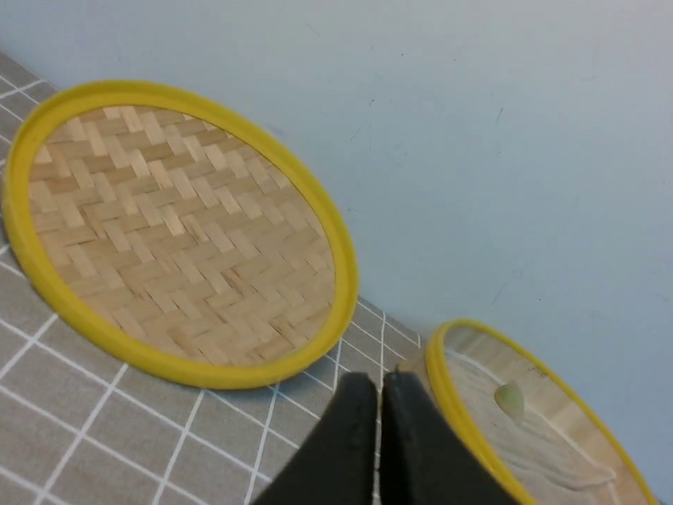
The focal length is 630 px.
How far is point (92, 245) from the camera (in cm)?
39.0
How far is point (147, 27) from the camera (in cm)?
54.3
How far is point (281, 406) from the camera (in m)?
0.431
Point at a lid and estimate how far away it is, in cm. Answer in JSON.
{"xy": [184, 239], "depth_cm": 43.4}
